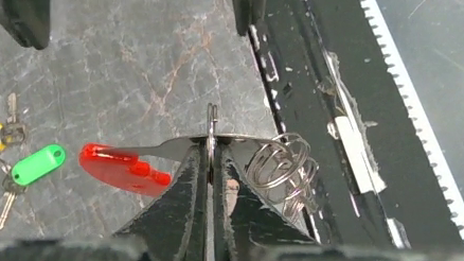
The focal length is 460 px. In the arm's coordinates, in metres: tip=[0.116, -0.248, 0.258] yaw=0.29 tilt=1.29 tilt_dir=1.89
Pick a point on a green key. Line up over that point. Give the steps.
Green key: at (36, 166)
Going straight down, the gripper lands at: (242, 240)
Offset right in the image ≈ -0.180 m
Offset up in the image ≈ 0.063 m
Image right, in the arm's axes = (cos(yaw), sin(yaw)) = (cos(0.29), sin(0.29)) = (0.958, 0.286)
Image up, in the arm's axes = (-sin(yaw), cos(yaw)) = (-0.286, 0.958)
Move = offset right × image right + offset up × image up = -0.180 × (0.958, 0.286) + 0.063 × (-0.286, 0.958) = (-0.190, 0.009) m
Goal = tip + move = (0.116, -0.248) + (-0.190, 0.009) = (-0.074, -0.239) m
Distance to move = √((-0.190)² + 0.009²) = 0.190 m
Lined up to begin with (within 0.02 m)? 0.190 ≥ 0.02, so no
